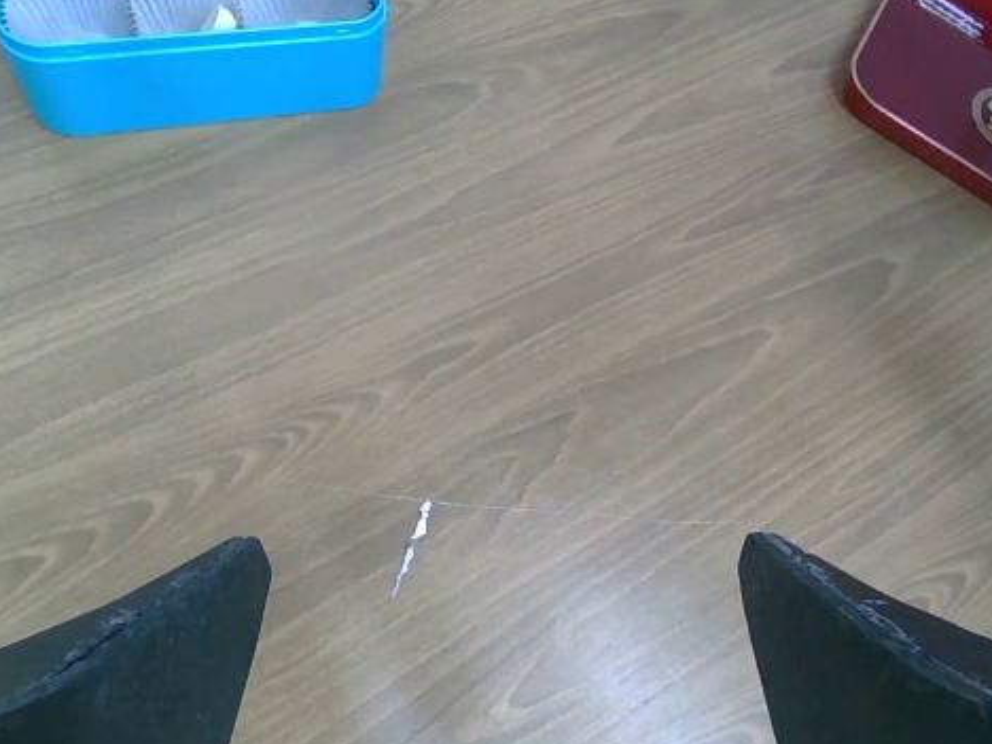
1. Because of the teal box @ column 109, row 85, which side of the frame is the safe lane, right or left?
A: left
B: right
B: right
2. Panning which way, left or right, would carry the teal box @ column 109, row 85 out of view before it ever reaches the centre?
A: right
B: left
A: right
